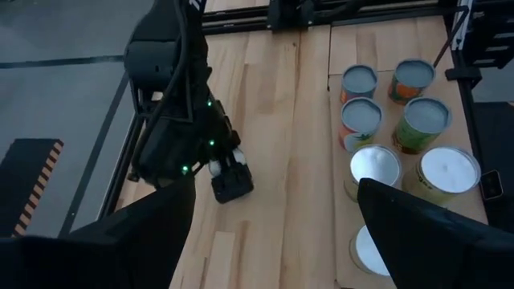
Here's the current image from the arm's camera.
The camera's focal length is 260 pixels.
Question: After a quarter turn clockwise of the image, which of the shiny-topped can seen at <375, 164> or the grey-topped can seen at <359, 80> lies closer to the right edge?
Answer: the grey-topped can

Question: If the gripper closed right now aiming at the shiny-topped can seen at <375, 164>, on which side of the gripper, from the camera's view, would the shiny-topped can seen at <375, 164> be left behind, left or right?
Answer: right

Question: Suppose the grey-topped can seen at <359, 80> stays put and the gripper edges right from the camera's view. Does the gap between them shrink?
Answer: yes

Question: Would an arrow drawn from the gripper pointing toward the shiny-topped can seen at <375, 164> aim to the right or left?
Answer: right

